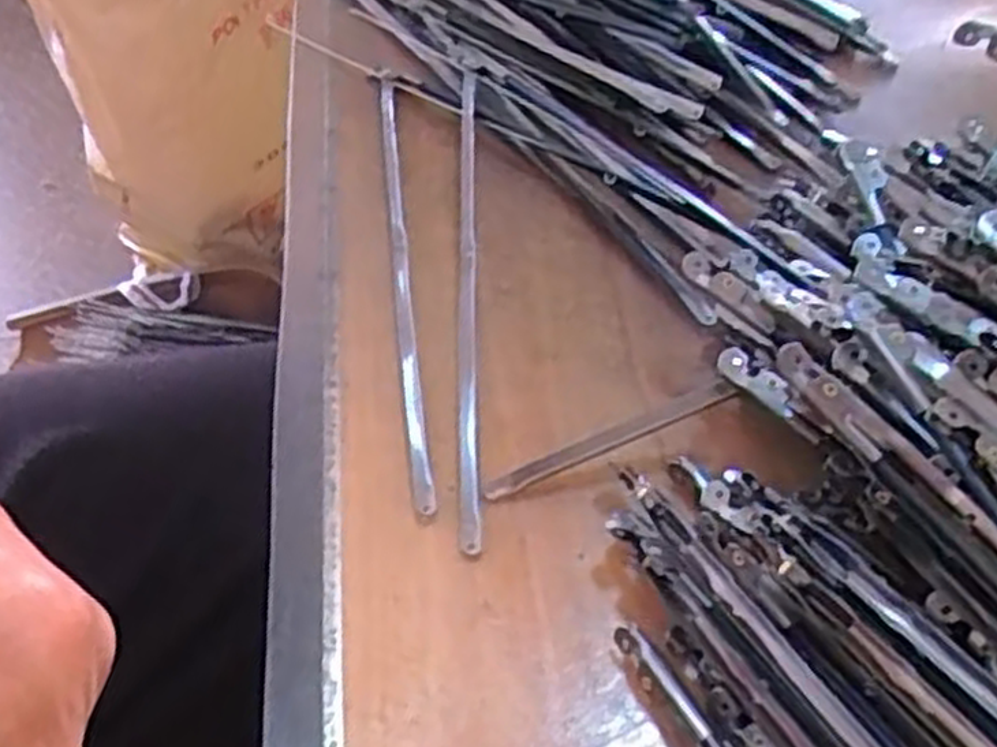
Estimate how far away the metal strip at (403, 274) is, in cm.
30.1
